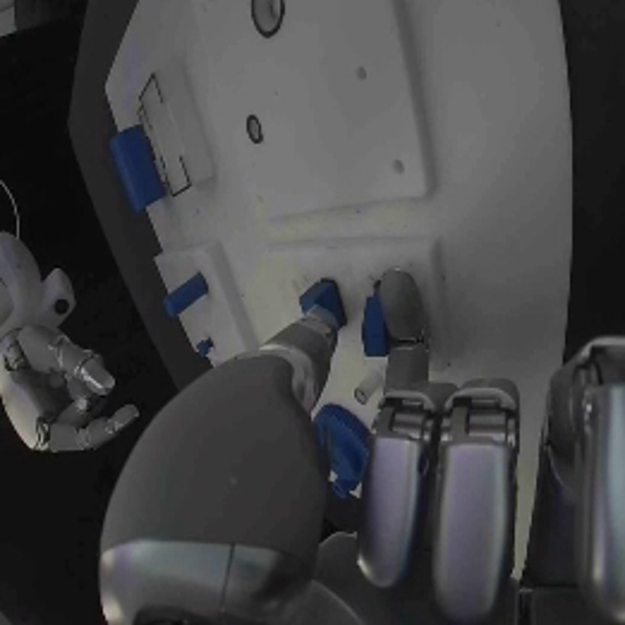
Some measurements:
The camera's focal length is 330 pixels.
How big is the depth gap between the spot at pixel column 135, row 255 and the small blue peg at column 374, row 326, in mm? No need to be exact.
357 mm

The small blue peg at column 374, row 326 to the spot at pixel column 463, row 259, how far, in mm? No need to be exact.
42 mm

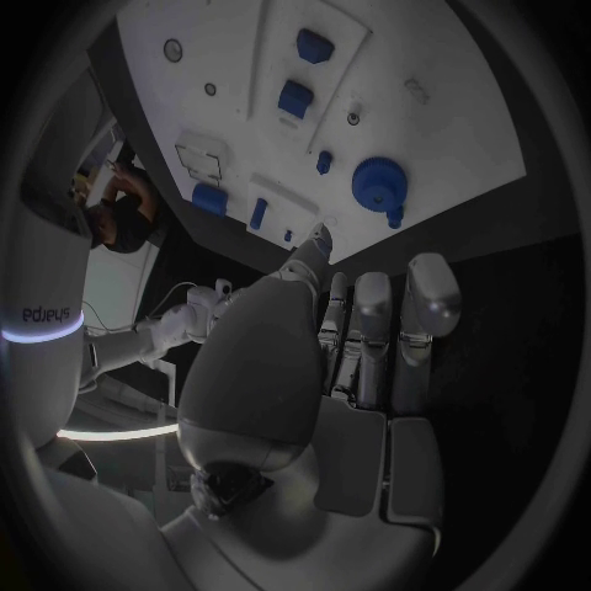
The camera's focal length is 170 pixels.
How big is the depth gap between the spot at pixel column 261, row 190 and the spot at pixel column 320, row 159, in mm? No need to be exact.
65 mm

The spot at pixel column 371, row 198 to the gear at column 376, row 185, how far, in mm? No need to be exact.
19 mm

